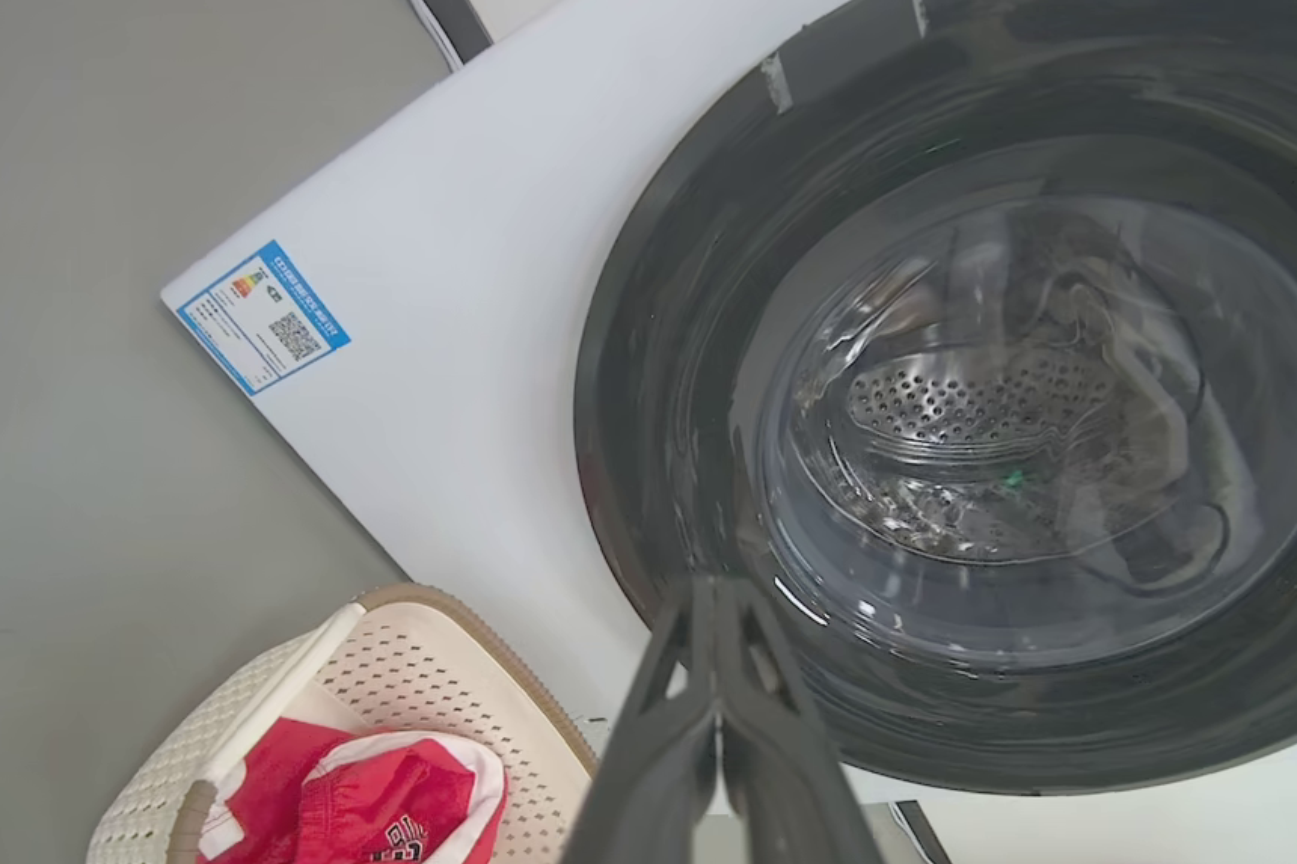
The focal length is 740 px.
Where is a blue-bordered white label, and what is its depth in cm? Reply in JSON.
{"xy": [263, 321], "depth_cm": 45.6}
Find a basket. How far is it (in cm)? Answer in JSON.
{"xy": [403, 665], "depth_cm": 49.3}
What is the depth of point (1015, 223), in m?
0.374
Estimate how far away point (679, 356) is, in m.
0.406
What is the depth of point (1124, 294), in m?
0.390
